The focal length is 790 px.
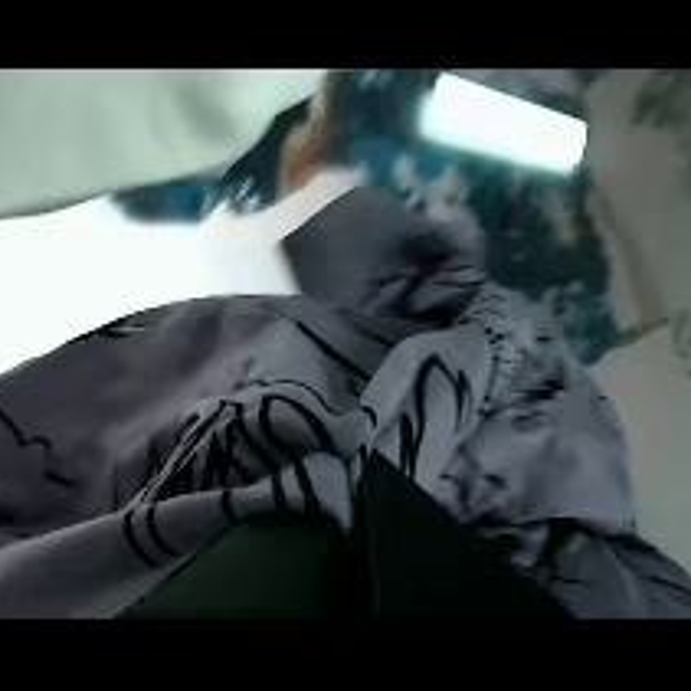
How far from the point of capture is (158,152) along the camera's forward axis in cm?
27.8

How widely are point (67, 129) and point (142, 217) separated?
8.6 centimetres

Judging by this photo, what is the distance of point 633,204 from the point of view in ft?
1.86

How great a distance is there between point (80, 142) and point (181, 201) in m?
0.09

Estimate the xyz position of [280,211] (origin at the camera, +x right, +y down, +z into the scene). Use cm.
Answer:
(-3.3, -6.7, 39.5)

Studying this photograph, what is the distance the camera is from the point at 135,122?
0.879ft

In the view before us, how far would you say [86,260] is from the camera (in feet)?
1.08

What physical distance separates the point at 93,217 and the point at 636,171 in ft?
1.30

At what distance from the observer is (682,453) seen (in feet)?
1.97

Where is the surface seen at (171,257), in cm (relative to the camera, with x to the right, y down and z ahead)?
(-7.9, -4.0, 35.7)

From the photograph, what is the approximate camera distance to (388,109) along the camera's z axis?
400 mm

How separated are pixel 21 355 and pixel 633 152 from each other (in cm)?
43.5

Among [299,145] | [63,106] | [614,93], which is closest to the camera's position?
[63,106]

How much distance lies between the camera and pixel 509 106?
0.45 meters

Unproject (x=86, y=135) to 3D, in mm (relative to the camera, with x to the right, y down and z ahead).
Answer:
(-87, -71, 264)

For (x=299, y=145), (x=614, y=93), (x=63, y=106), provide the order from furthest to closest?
1. (x=614, y=93)
2. (x=299, y=145)
3. (x=63, y=106)

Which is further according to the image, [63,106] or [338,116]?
[338,116]

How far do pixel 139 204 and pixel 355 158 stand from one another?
0.11 metres

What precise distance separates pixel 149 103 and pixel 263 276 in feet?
0.46

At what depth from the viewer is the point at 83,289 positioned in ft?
1.09

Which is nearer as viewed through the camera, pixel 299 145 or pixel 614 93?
pixel 299 145

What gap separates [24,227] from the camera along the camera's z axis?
31.2 cm
